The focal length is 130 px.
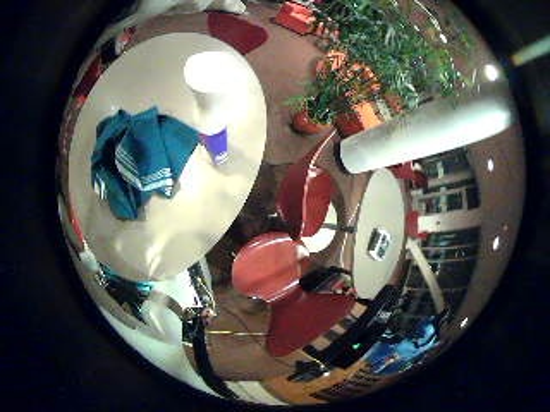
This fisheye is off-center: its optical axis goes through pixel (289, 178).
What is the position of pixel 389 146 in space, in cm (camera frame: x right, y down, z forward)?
(110.1, -29.8, 121.8)

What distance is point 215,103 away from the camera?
0.121 m

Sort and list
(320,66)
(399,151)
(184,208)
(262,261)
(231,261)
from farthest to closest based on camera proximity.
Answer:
(320,66) > (399,151) > (231,261) > (262,261) > (184,208)

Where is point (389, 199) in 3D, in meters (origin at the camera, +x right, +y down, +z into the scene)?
(0.833, 0.229, 0.921)

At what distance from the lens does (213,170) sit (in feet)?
0.976

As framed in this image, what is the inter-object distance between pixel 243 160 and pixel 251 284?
2.579 feet

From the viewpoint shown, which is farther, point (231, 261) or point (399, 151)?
point (399, 151)

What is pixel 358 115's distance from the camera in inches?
72.09

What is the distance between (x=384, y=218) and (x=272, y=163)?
1.133 meters

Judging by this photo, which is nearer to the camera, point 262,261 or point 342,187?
point 262,261

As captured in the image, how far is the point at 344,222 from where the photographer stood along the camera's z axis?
184.1 centimetres

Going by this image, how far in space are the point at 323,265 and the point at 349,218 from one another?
85.0 centimetres

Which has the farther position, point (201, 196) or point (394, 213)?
point (394, 213)

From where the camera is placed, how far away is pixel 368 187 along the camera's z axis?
73.0 cm

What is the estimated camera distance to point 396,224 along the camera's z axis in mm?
1003

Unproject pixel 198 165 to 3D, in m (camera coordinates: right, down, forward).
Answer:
(-0.233, -0.019, 0.279)

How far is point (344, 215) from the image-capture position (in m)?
1.852

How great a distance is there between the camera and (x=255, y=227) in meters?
1.112

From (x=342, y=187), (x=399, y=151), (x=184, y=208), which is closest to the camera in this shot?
(x=184, y=208)

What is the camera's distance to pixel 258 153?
366mm

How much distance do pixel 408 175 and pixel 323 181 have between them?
2.710 metres

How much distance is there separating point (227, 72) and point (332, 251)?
7.696ft

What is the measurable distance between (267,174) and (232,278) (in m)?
0.940
